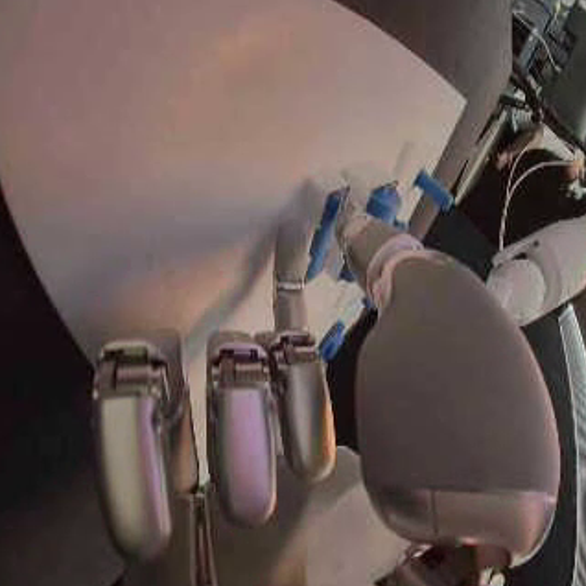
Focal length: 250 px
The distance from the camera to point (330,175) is 5.2 inches.
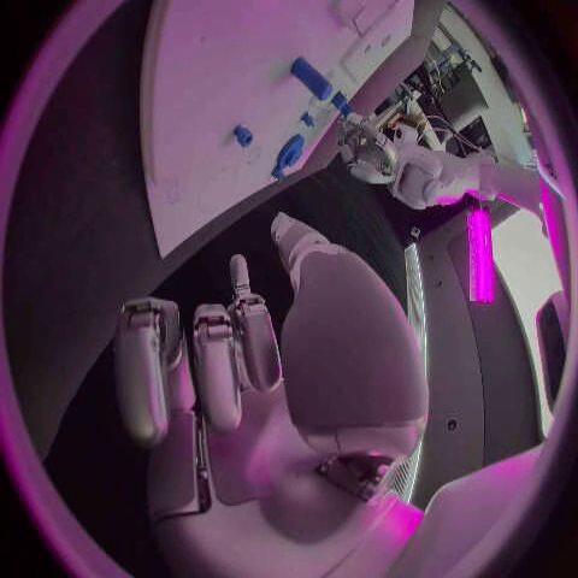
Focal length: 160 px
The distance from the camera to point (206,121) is 3.6 inches.
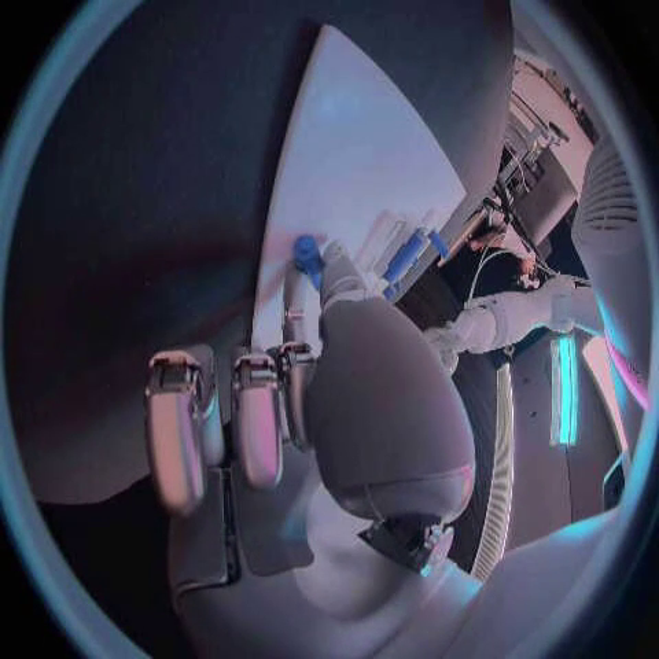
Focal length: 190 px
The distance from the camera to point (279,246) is 3.9 inches.
